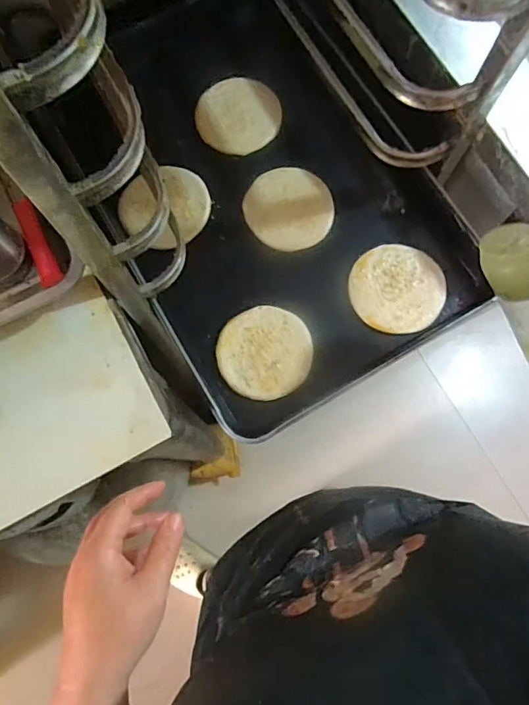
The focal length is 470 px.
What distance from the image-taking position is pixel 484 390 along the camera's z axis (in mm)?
1342

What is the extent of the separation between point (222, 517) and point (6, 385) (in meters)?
0.884

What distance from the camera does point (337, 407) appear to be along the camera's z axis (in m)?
1.281

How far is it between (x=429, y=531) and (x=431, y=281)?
0.410 m

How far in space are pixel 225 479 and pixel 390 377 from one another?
20.07 inches

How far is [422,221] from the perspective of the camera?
68.7 centimetres

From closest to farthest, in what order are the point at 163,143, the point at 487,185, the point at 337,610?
the point at 337,610, the point at 487,185, the point at 163,143

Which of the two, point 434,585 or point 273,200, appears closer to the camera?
point 434,585

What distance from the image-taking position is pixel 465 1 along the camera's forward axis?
1.314 feet

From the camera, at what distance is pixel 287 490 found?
1285mm

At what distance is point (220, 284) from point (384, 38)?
41.3cm

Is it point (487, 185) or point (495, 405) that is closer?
point (487, 185)

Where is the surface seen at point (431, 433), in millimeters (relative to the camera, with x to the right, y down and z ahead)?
(434, 209, 1225)

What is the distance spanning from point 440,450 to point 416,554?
1.029 m

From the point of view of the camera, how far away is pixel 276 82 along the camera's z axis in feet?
2.207

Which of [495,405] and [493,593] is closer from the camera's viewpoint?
[493,593]

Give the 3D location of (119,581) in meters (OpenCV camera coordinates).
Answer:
(-0.096, 0.151, 0.312)

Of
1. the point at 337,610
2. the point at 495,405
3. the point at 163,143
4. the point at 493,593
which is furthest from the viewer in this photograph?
the point at 495,405

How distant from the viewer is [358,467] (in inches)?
50.12

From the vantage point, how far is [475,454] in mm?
1253

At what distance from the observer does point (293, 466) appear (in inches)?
50.63

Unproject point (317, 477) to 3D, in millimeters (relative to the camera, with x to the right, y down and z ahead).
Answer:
(144, 339, 1286)

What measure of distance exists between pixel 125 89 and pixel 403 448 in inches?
43.05
